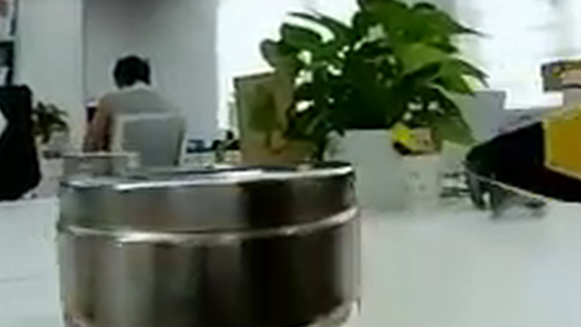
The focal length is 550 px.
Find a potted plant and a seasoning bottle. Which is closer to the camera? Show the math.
Potted plant: pixel (379, 73), depth ≈ 81.8 cm
Seasoning bottle: pixel (213, 276), depth ≈ 7.6 cm
Depths: 7.6 < 81.8
Closer: seasoning bottle
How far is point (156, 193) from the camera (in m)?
0.077
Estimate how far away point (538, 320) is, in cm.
31.0
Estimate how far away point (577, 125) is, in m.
0.080
